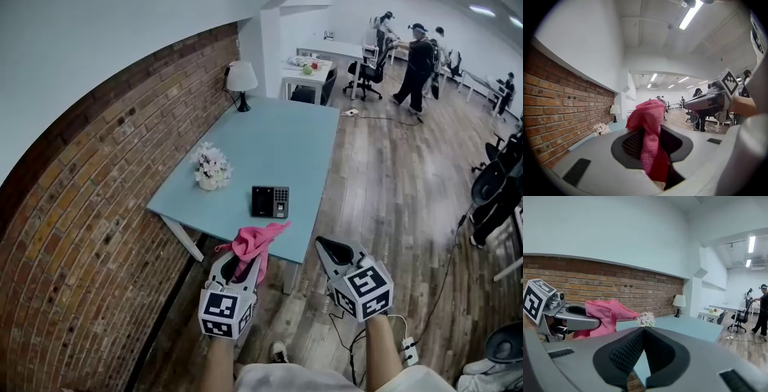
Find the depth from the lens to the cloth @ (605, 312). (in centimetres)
About 17.7 cm
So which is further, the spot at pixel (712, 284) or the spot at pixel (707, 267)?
The spot at pixel (712, 284)
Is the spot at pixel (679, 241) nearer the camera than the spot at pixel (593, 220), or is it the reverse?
The spot at pixel (593, 220)
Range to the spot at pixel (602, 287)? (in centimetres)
About 77.3 cm
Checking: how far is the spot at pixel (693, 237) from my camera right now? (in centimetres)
About 118.8 cm
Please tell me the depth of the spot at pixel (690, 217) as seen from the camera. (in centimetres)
About 116.1 cm
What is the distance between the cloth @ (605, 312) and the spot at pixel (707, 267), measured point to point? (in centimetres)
About 178.0 cm
